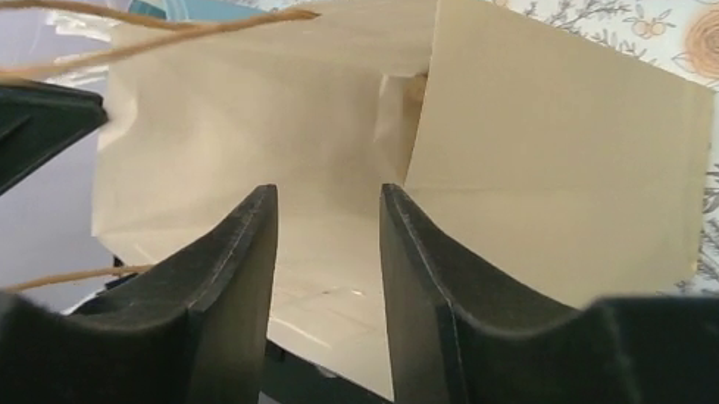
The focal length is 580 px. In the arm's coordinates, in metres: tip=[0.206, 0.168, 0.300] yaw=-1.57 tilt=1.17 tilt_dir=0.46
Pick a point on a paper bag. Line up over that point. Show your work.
Paper bag: at (556, 154)
Where the gripper would land: (679, 188)
Error right in the picture ~ 0.018 m, after correcting for the viewing angle (in raw pixels, the point is left of the landing spot)
Error up in the picture ~ 0.014 m
Picture right, in the arm's axes = (cos(yaw), sin(yaw)) = (cos(-1.57), sin(-1.57)) = (0.001, -1.000)
Picture up, in the arm's axes = (-sin(yaw), cos(yaw)) = (1.000, 0.001)
Move = error right * picture right + error up * picture up = 0.018 * (0.001, -1.000) + 0.014 * (1.000, 0.001) = (0.014, -0.018) m
Target = tip + move = (0.206, 0.168) + (0.014, -0.018) = (0.220, 0.150) m
Distance to move = sqrt(0.014**2 + (-0.018)**2) = 0.023 m
Lined up to begin with (within 0.02 m)? 0.023 >= 0.02, so no
